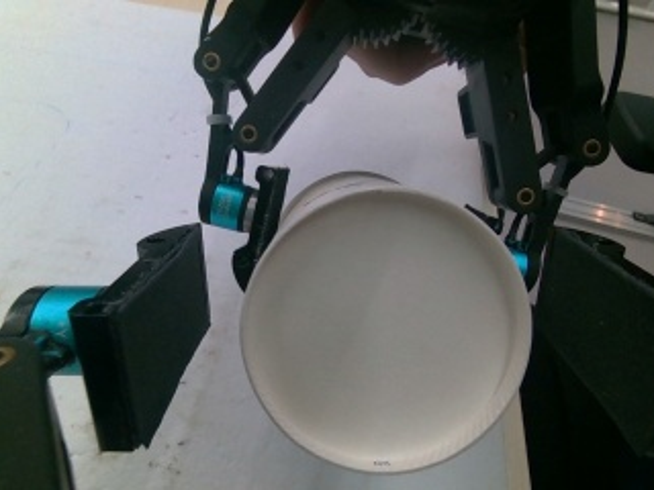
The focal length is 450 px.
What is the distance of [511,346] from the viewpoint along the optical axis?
0.274 feet

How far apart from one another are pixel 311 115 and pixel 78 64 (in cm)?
20.5

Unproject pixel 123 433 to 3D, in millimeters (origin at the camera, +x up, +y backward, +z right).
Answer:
(-31, -72, -33)

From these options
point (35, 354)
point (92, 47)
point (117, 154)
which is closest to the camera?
point (35, 354)

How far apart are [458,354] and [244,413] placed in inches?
5.77

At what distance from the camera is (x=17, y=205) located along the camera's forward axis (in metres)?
0.270

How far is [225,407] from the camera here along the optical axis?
0.204 metres

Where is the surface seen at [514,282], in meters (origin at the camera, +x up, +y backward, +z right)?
(-0.007, -0.081, 0.035)

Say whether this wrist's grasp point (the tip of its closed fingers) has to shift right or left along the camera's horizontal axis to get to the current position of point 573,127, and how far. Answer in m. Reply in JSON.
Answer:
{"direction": "right", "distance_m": 0.060}

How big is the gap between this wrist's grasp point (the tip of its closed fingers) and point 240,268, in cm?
4.9

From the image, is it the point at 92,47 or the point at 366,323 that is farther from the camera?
the point at 92,47

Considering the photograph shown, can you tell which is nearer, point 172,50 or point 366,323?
point 366,323

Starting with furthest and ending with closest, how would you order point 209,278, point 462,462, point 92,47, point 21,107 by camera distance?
point 92,47 → point 21,107 → point 209,278 → point 462,462

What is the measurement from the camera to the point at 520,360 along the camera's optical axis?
3.25 inches

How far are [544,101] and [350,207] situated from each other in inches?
3.48

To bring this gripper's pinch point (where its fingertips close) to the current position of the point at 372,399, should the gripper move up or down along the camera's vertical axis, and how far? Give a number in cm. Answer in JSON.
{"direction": "down", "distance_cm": 2.1}

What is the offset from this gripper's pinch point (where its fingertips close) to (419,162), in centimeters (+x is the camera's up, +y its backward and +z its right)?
(6.9, -21.8, 5.8)

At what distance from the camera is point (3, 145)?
303 millimetres

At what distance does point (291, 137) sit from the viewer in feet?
1.101

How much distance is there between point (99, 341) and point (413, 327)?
0.174ft

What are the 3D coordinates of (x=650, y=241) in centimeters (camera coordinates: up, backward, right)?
(0.8, -113.6, 84.7)

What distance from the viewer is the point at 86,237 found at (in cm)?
25.9

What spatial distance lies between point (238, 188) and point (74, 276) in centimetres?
15.5

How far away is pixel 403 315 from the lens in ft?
0.270

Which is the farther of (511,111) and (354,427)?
(511,111)

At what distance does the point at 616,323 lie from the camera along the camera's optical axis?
76 mm

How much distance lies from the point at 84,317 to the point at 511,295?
7.2 cm
